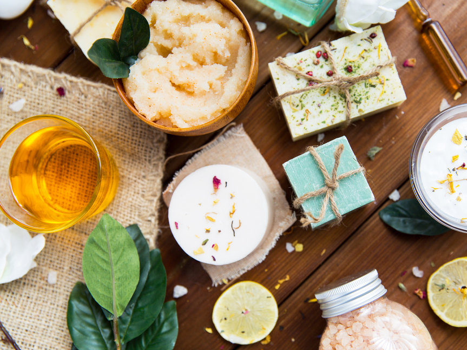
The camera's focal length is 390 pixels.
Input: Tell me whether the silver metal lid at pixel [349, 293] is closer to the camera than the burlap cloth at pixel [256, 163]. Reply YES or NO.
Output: YES.
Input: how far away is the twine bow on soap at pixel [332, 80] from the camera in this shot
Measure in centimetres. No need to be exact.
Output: 30 cm.
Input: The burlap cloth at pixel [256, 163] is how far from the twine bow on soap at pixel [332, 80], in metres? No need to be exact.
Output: Straight line: 0.09 m.
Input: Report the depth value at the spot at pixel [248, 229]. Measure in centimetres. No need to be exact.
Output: It's 30 cm away.
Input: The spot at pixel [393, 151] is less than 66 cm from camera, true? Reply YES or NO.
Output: YES.
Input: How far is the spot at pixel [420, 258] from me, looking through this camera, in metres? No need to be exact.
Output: 0.33 m, roughly.
